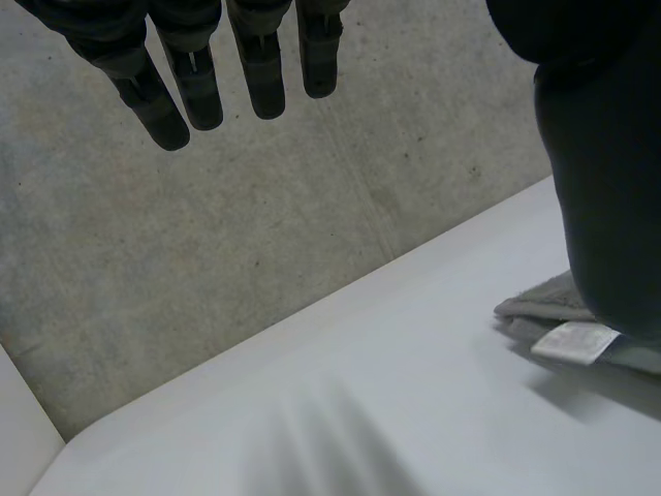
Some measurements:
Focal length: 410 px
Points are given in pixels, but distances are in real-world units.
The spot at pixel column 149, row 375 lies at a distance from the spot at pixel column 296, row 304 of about 247 mm.
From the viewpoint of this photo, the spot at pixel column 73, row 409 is 584 mm away.
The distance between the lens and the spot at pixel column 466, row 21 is 713 mm.
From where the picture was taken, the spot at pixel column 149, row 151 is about 592 mm away.
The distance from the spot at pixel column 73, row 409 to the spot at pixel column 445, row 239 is 625 mm.
